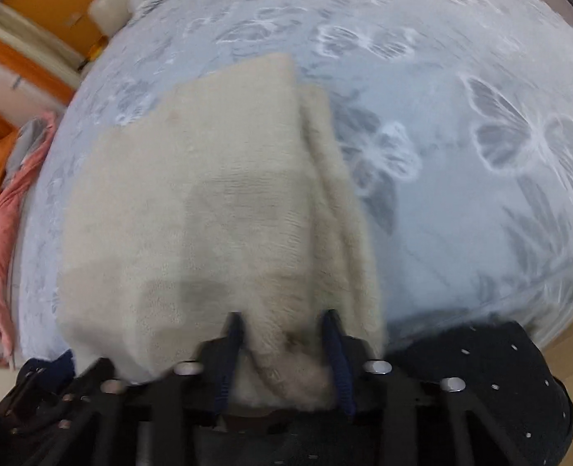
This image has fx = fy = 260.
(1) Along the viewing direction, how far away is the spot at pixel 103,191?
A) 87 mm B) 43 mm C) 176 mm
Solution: C
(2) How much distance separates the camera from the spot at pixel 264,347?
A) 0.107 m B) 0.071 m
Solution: A
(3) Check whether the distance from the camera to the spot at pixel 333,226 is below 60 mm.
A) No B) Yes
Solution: A
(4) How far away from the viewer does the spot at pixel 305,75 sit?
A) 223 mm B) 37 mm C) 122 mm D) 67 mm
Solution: A
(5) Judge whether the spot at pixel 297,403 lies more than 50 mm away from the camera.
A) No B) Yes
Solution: B
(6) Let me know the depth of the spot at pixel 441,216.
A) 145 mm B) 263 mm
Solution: A
